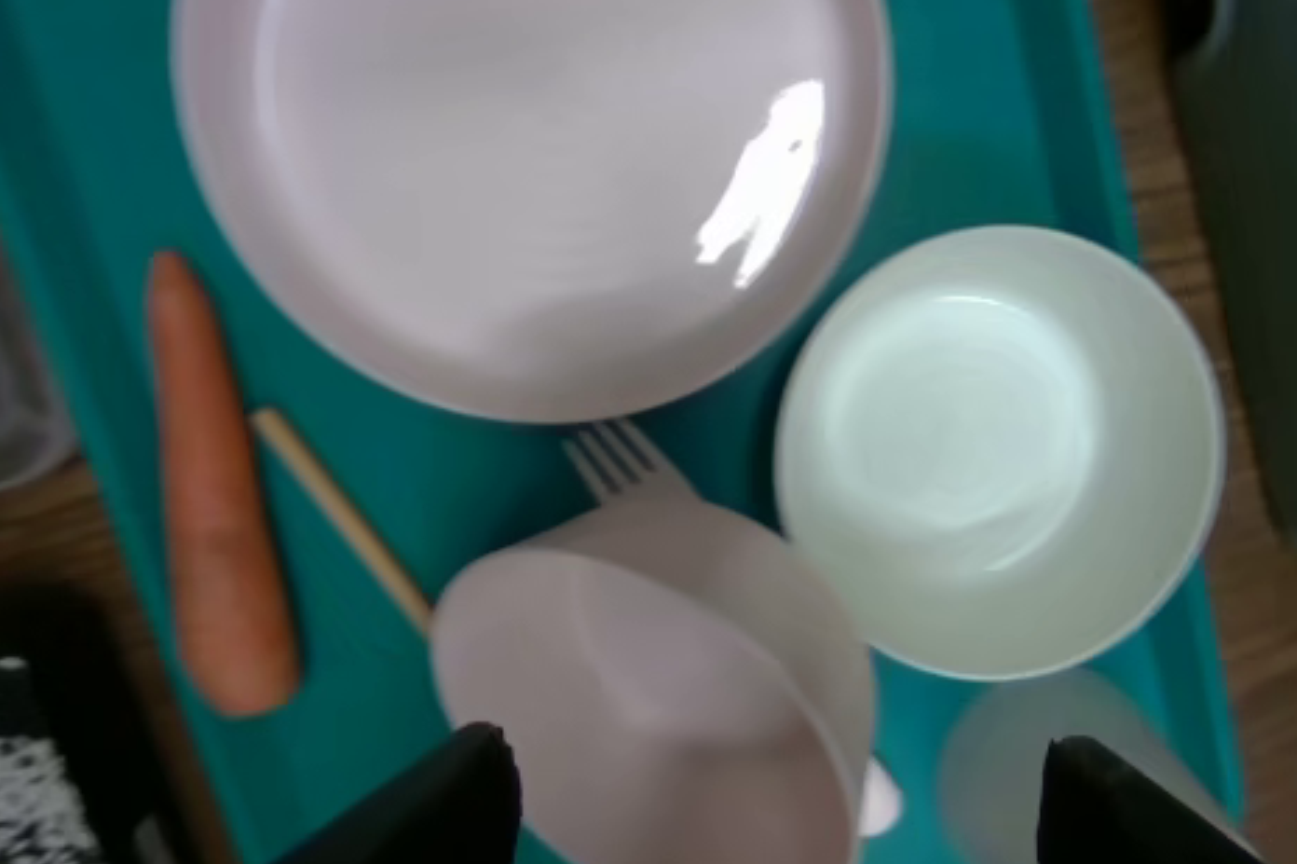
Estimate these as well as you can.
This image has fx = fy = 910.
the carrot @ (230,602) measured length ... 13.0 cm
